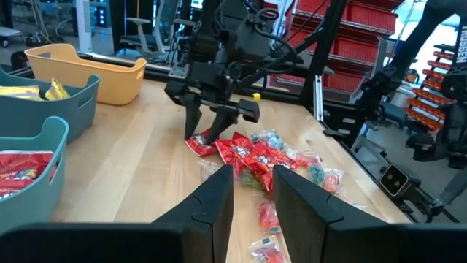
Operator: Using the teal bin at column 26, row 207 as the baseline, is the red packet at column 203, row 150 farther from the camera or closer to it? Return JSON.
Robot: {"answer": "farther"}
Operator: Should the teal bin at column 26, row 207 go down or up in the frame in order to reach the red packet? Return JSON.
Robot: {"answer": "up"}
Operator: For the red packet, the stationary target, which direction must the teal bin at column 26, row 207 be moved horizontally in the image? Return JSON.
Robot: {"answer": "right"}
